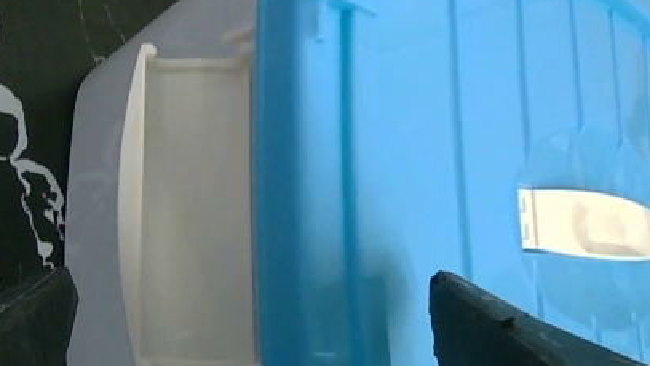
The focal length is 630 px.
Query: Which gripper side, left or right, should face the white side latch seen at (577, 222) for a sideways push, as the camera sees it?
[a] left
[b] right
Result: [b]
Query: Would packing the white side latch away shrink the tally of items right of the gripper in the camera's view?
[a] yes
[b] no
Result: [a]
